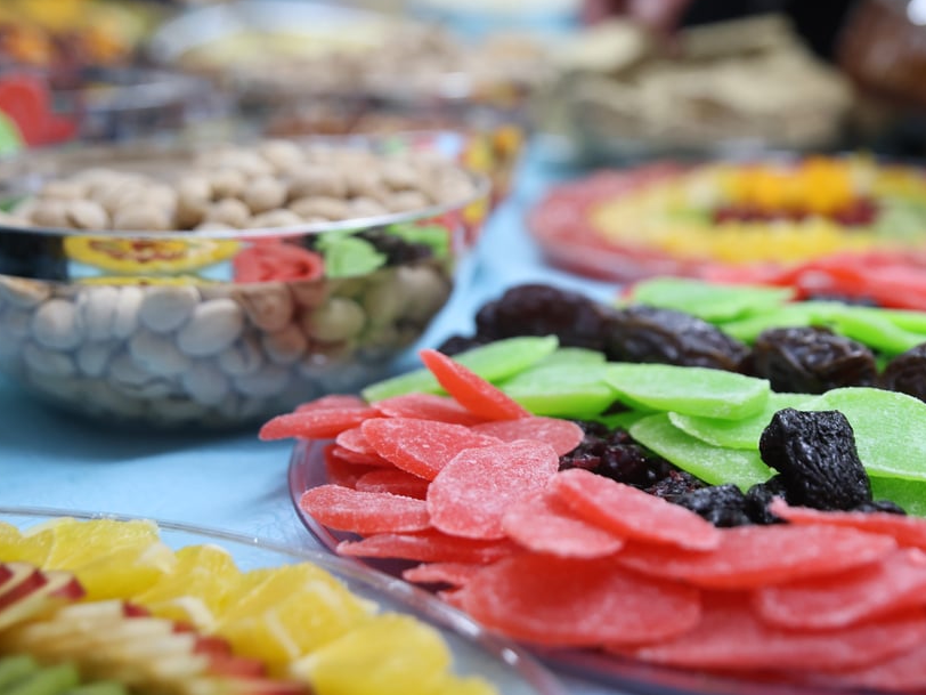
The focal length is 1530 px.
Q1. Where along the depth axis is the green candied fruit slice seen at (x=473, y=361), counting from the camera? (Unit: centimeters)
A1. 45.5 centimeters

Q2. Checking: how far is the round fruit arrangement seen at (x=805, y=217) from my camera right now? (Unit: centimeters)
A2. 72.7 centimeters

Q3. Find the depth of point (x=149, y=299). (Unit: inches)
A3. 17.1 inches

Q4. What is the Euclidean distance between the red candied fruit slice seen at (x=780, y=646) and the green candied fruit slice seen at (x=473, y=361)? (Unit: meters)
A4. 0.148 meters

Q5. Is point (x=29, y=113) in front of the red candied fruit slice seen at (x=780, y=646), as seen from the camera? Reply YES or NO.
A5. NO

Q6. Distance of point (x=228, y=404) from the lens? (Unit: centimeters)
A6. 45.2 centimeters

